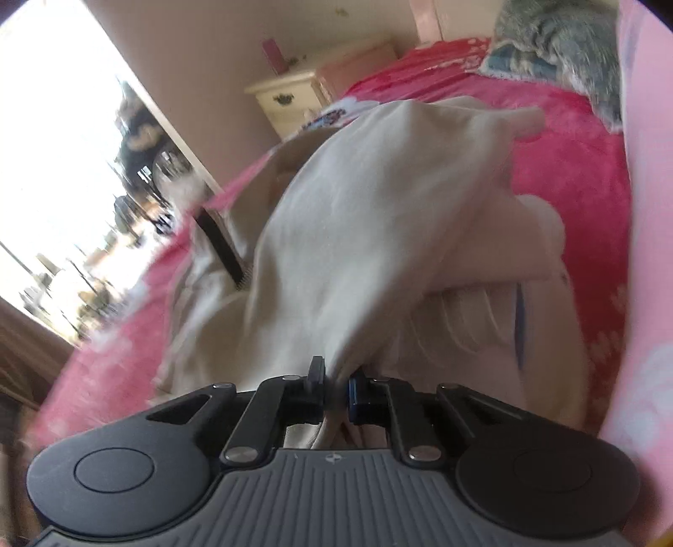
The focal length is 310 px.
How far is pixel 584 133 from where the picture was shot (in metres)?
0.27

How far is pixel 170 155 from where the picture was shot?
1418 millimetres

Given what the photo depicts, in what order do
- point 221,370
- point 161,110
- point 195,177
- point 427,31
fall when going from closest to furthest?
1. point 221,370
2. point 427,31
3. point 161,110
4. point 195,177

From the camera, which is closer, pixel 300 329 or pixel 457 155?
pixel 457 155

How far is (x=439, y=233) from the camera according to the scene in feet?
0.35

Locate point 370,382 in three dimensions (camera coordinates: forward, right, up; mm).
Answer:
(99, 11, -29)

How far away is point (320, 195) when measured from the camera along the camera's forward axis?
0.516ft

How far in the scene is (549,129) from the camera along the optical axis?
0.981 feet

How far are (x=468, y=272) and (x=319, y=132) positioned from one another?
0.687 feet

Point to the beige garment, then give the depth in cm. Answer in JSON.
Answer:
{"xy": [379, 219], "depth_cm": 12.2}

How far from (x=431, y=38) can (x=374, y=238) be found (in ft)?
2.88

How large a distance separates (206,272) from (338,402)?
0.21 m

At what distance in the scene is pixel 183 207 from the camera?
143.3 cm

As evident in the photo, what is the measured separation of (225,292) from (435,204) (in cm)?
18.6

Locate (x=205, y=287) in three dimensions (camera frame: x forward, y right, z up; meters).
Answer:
(0.270, -0.120, 0.005)

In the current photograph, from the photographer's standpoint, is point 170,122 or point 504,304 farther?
point 170,122

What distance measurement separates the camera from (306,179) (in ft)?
0.58

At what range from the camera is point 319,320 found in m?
0.14
